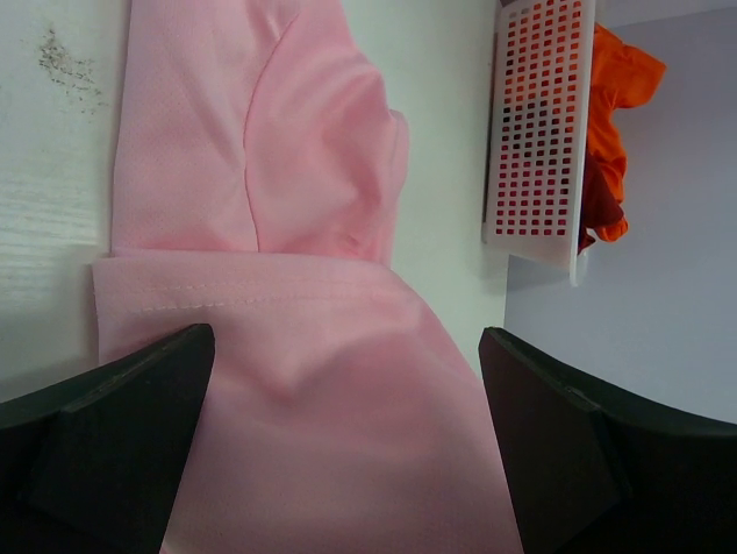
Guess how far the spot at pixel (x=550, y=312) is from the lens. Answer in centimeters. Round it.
70 centimeters
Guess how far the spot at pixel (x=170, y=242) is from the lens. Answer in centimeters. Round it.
16 centimeters
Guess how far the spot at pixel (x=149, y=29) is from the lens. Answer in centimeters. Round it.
15 centimeters
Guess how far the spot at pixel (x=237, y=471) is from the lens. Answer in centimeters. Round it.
14 centimeters
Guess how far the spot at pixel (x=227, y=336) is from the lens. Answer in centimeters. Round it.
16 centimeters
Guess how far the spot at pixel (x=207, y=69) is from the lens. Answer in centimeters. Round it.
16 centimeters
